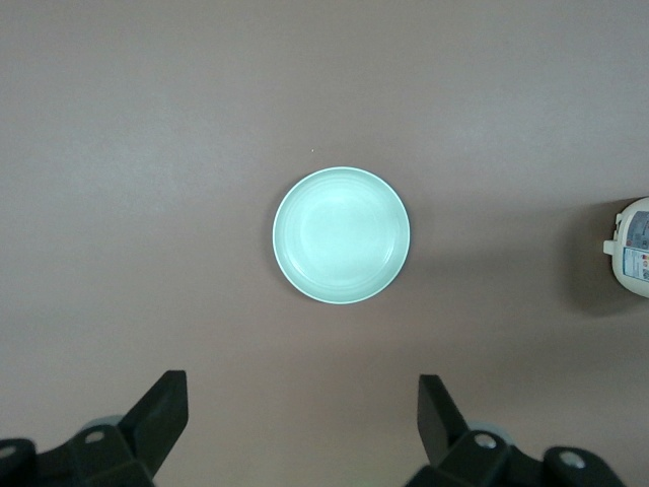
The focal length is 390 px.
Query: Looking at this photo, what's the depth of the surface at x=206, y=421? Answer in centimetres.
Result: 58.3
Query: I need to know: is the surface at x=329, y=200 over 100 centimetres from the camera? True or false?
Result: false
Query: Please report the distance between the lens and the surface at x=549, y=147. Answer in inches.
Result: 20.6
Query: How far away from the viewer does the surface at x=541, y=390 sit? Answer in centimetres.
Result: 57.8
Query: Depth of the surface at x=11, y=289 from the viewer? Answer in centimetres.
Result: 55.4
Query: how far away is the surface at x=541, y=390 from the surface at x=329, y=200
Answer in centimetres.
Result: 41.9
